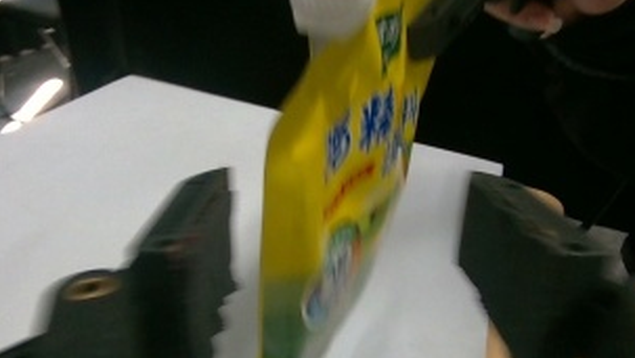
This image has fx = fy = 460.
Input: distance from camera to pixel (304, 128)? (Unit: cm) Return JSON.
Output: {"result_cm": 13.0}
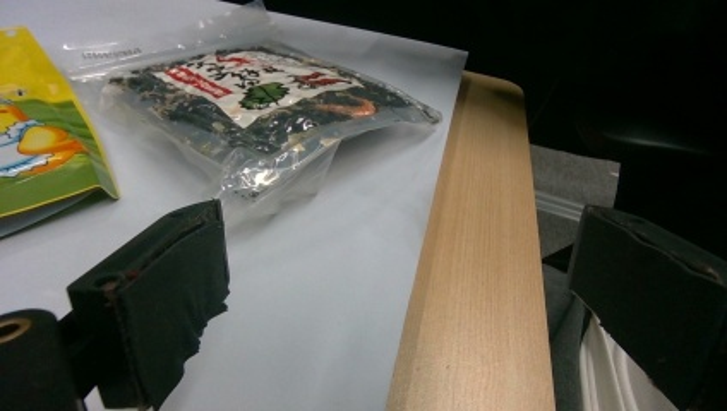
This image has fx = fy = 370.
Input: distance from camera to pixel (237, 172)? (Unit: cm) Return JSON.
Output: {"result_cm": 18.8}
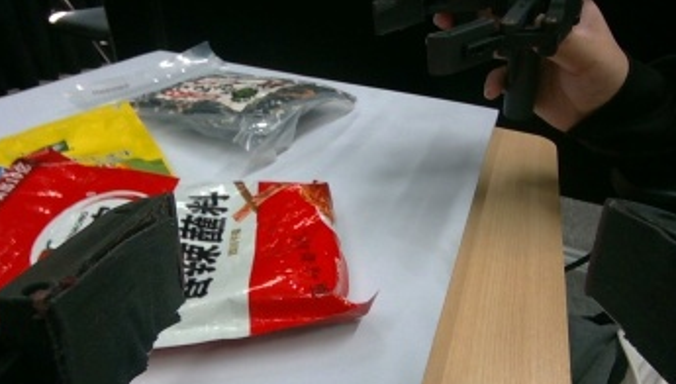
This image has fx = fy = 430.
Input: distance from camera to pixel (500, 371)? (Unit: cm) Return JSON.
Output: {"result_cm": 22.6}
